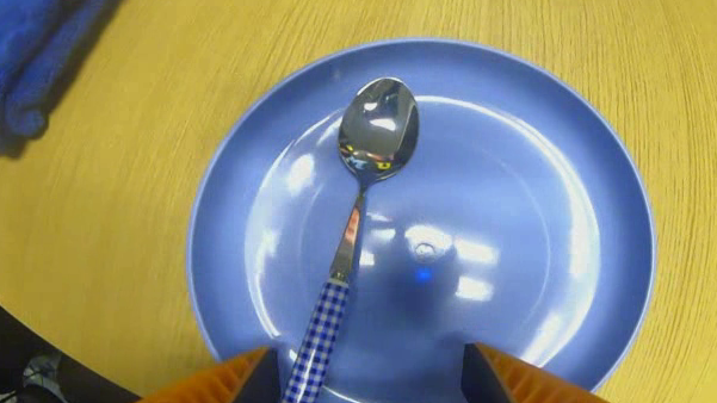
1. I'm checking: the point at column 59, row 168 further than 300 mm from the camera? Return JSON.
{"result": false}
2. please estimate depth for the point at column 694, row 152
[mm] Return JSON.
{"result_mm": 174}
3. Locate a plate and estimate the distance from the camera (mm). Return JSON.
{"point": [535, 152], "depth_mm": 172}
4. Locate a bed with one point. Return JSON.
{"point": null}
